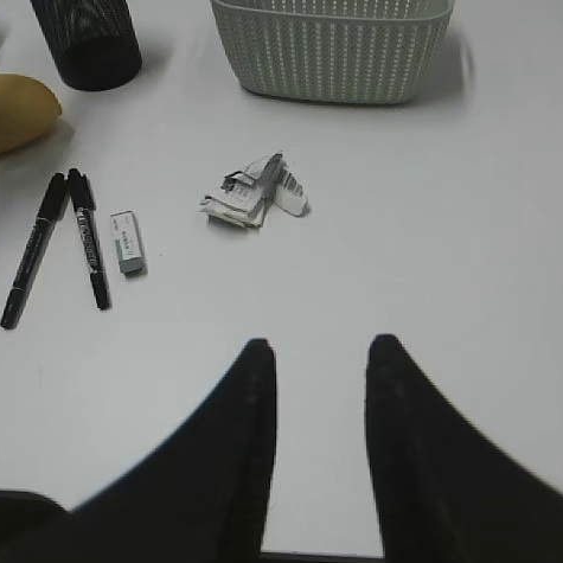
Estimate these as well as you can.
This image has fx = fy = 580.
the on-screen vertical direction for getting the basket @ [328, 48] to the waste paper @ [251, 196] is down
To line the waste paper @ [251, 196] up with the gripper, the robot's other arm would have to move it in this image to the right.
As viewed by the camera, the gripper fingers sit, relative to the basket @ [328, 48], on the left.
